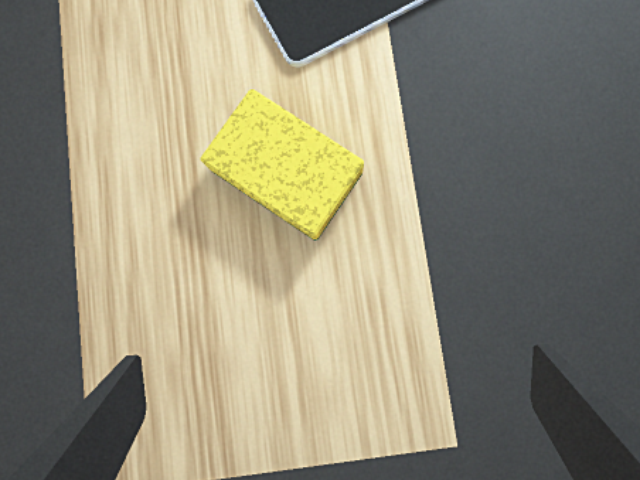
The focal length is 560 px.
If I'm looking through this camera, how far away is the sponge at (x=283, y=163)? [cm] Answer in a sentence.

From the viewpoint of this photo, the sponge at (x=283, y=163) is 38.1 centimeters away.

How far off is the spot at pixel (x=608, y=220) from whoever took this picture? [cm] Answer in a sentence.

Relative to the camera, the spot at pixel (x=608, y=220) sits at a depth of 40.2 centimeters.

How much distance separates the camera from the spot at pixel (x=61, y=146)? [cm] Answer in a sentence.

The distance between the lens and the spot at pixel (x=61, y=146) is 42.4 centimeters.

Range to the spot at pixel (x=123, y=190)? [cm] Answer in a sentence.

From the viewpoint of this photo, the spot at pixel (x=123, y=190) is 41.8 centimeters away.

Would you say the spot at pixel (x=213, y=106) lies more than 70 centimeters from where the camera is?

no

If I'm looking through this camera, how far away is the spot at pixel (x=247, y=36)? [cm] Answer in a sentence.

The z-distance from the camera to the spot at pixel (x=247, y=36) is 42.6 centimeters.

